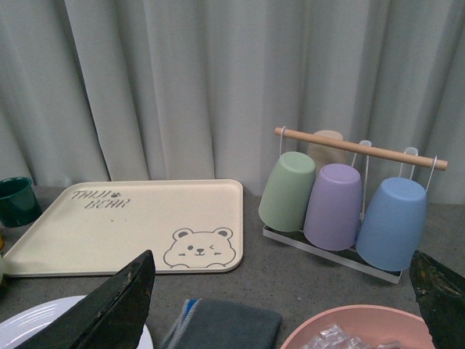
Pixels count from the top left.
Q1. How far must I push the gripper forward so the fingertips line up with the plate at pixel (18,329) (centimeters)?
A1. Around 15.9 centimeters

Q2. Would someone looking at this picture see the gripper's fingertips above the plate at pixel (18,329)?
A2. Yes

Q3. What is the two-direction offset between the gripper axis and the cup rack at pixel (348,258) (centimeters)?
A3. Right: 14.2 centimeters / down: 26.4 centimeters

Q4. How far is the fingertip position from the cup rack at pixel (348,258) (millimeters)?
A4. Around 414 millimeters

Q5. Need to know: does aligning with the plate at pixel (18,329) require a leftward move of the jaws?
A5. Yes

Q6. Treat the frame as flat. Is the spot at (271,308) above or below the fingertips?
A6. Below

